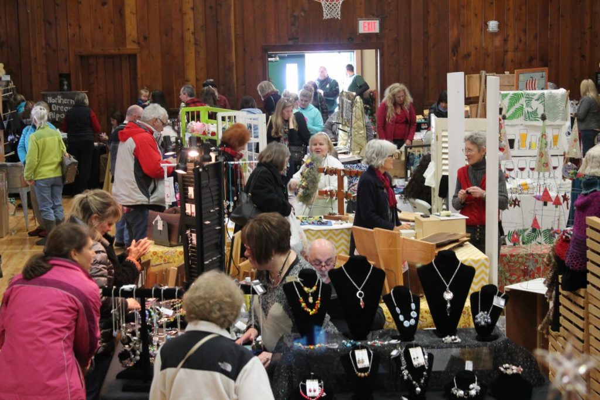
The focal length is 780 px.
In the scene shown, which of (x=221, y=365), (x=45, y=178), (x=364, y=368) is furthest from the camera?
(x=45, y=178)

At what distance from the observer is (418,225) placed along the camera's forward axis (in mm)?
5301

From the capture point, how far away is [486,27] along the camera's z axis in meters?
12.8

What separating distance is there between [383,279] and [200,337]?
1323mm

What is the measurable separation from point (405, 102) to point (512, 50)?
4706mm

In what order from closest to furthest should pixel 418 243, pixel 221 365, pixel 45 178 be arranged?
pixel 221 365
pixel 418 243
pixel 45 178

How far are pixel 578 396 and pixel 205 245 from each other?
1759mm

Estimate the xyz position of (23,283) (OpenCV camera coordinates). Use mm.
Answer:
(-1074, 323, 3035)

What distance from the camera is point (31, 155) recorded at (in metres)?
7.77

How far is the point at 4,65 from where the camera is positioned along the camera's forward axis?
481 inches

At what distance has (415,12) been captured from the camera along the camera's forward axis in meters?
12.5

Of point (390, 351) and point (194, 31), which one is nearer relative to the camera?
point (390, 351)

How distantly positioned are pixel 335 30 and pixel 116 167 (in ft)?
23.5

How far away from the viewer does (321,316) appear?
11.2ft

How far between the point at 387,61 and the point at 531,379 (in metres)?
9.67

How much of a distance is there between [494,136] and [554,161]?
268 cm

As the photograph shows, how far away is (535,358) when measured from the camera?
3.67 meters

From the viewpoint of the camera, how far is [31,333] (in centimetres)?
294

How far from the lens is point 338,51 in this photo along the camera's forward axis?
41.9 ft

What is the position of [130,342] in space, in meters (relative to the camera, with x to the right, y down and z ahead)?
(-0.74, 0.62, 3.39)

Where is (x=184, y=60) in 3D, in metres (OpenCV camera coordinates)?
(-1.84, -2.24, 12.49)

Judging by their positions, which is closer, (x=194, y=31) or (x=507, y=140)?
(x=507, y=140)

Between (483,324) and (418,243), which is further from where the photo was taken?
(418,243)
